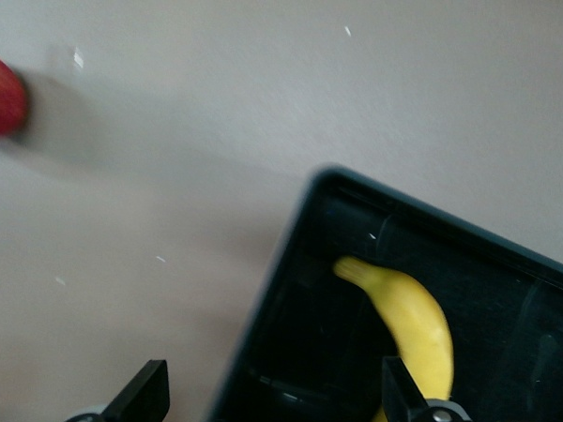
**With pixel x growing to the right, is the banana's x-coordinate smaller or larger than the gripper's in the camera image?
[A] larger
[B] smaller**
A

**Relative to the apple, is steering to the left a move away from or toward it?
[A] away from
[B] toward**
B

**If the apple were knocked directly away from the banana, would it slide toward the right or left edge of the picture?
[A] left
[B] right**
A

